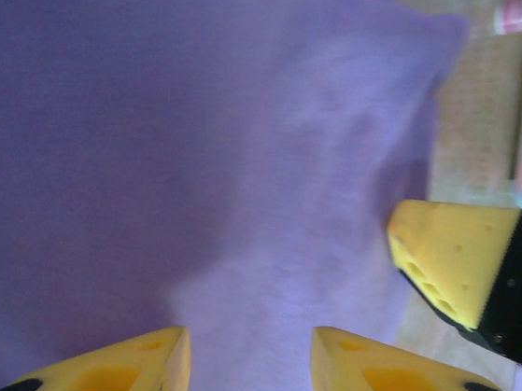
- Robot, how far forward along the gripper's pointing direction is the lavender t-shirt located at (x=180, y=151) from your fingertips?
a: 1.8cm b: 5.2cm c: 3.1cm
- b
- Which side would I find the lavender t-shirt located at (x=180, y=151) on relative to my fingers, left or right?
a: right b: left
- b
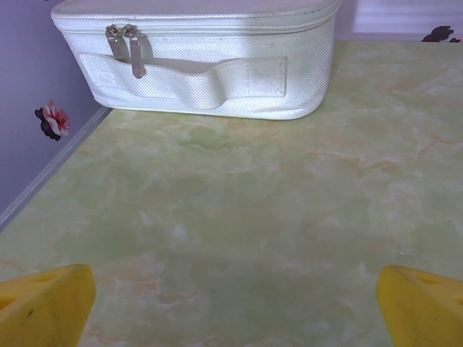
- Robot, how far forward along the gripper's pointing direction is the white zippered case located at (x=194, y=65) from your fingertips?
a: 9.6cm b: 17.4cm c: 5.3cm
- b
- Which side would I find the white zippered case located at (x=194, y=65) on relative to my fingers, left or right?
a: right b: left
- b
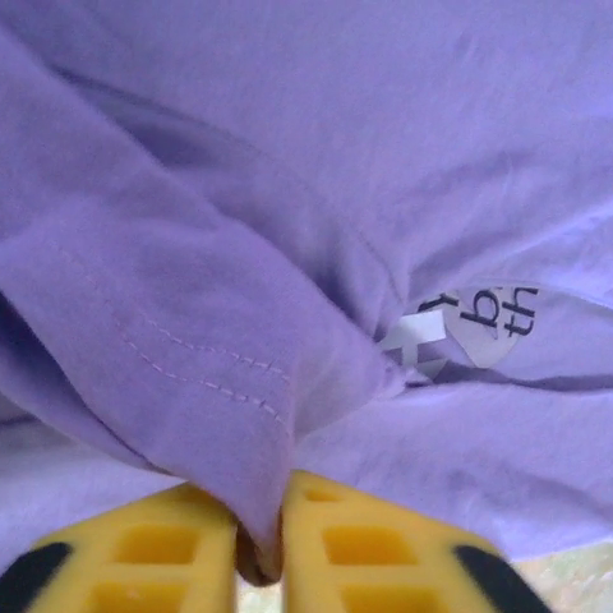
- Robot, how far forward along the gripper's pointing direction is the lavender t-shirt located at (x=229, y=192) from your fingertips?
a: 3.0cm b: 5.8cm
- b
